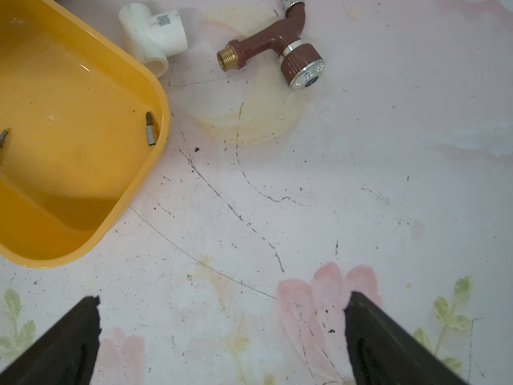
Suppose the brown tap stays put and the gripper edges right from the camera's view. Does the gap between them shrink? -> yes
Are both of these false from the camera's view: 'the brown tap is right of the gripper' and 'the gripper is left of the brown tap'? -> no
